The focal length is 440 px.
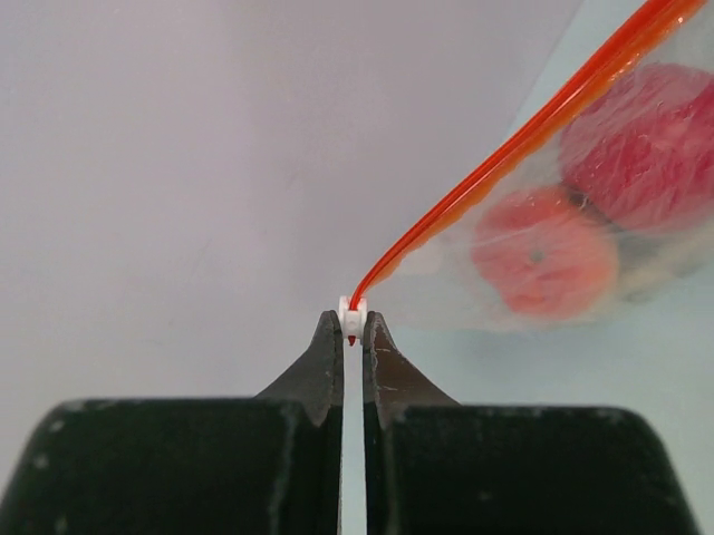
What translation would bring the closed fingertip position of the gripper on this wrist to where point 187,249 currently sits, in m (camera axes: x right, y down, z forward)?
(-0.121, -0.033, 0.161)

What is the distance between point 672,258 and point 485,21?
10.84 inches

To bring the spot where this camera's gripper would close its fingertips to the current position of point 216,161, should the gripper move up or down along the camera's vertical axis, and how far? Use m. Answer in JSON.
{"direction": "up", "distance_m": 0.094}

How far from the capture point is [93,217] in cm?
26.3

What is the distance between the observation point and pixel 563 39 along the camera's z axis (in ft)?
1.656

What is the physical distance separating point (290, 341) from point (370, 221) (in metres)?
0.137

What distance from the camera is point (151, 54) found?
9.90 inches

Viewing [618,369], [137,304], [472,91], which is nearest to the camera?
[137,304]

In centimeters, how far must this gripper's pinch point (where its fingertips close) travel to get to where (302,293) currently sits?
25.2

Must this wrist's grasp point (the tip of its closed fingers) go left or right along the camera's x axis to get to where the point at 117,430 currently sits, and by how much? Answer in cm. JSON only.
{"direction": "left", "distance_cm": 1.7}

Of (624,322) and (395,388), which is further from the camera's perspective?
(624,322)

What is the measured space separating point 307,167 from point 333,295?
13.0 centimetres

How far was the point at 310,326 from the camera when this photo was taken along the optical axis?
0.418 meters

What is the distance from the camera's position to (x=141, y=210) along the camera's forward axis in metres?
0.279

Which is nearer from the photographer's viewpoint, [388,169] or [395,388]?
[395,388]

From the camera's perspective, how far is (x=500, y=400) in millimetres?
406

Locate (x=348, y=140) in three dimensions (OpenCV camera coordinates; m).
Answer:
(-0.010, -0.110, 0.367)

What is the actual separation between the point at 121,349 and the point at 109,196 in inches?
4.31

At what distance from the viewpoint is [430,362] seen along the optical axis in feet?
1.509

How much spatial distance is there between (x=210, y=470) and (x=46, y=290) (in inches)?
11.44

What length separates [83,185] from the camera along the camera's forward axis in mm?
253

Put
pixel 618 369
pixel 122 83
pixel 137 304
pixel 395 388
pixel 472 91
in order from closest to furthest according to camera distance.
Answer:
pixel 395 388 → pixel 122 83 → pixel 137 304 → pixel 618 369 → pixel 472 91

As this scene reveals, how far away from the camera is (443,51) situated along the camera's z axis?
1.310 feet

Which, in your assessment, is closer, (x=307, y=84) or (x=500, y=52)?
(x=307, y=84)

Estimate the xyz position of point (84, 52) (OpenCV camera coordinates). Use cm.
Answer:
(-14.8, -11.7, 23.1)

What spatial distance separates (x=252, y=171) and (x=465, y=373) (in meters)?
0.279

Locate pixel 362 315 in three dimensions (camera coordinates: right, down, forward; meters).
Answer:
(0.000, 0.014, 0.139)
